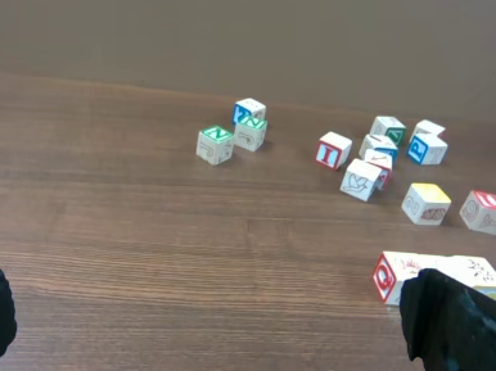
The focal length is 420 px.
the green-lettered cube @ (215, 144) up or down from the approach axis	down
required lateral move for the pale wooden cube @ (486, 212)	right
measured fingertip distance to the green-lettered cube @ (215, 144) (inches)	14.0
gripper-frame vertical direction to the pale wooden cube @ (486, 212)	down
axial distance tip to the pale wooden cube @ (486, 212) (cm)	26.8
